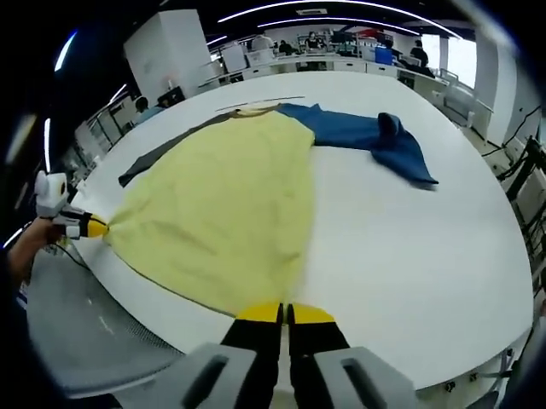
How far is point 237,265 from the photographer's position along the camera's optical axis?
15.1 cm

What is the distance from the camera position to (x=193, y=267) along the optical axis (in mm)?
155

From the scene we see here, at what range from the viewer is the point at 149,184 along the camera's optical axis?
0.889 ft

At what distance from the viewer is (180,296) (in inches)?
5.64

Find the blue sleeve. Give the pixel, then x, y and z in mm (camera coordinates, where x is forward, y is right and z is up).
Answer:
(375,136), at (240, 152, 133)

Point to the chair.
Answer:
(86, 324)

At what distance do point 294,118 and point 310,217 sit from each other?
240 mm

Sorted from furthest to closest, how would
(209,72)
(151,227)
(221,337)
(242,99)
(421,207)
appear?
(209,72) > (242,99) > (151,227) > (421,207) > (221,337)

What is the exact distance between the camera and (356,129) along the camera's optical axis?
0.855 ft

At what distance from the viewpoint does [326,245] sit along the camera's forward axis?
152 mm

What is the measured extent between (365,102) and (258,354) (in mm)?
506

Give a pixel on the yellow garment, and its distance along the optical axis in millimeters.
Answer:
(217, 213), 193 millimeters

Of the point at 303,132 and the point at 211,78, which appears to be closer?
the point at 303,132

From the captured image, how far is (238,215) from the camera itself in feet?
0.611

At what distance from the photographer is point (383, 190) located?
0.177 meters

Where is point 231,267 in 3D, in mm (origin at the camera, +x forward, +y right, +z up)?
(150, -44, -43)

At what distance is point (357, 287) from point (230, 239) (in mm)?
121

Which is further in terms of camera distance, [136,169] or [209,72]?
[209,72]

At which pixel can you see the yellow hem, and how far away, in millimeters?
(248, 290), 135 millimeters

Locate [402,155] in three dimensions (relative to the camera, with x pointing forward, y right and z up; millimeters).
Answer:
(205, 173, 91)

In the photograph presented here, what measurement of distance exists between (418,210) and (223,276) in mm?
206
